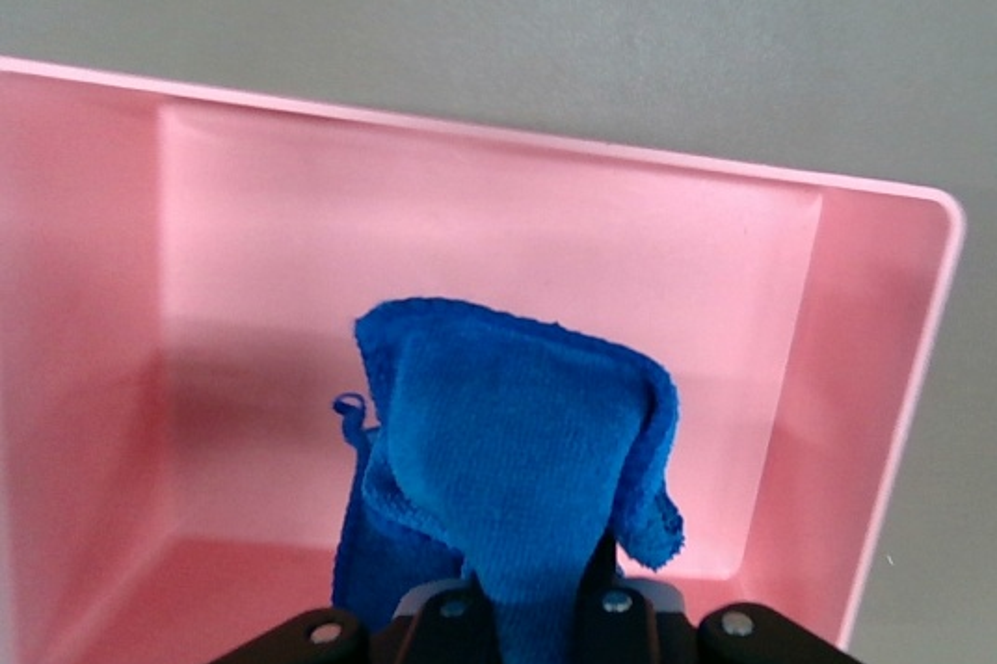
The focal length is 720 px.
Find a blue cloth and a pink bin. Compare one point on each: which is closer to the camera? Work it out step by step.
Blue cloth: pixel (523, 439), depth ≈ 15.2 cm
Pink bin: pixel (199, 240), depth ≈ 32.0 cm
Comparison: 15.2 < 32.0
Closer: blue cloth
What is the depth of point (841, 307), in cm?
31.1
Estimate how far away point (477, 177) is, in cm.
32.3
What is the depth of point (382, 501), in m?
0.165
